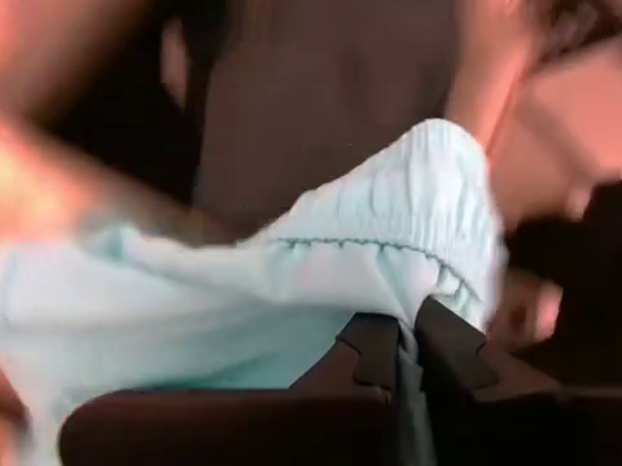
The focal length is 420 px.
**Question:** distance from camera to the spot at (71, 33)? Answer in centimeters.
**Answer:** 38.8

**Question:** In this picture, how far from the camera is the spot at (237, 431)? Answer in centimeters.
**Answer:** 3.6

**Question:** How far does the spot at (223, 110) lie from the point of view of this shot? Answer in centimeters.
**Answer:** 37.6

